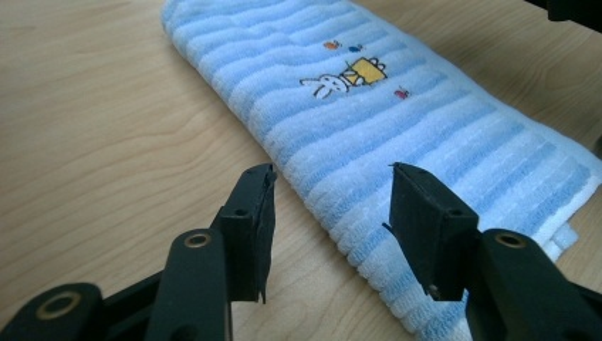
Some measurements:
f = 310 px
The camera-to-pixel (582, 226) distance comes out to 15cm.
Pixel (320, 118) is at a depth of 16cm.
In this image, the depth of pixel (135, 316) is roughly 6cm.
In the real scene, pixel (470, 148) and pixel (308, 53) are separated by 11cm, point to point.
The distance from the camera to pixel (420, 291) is 12cm.
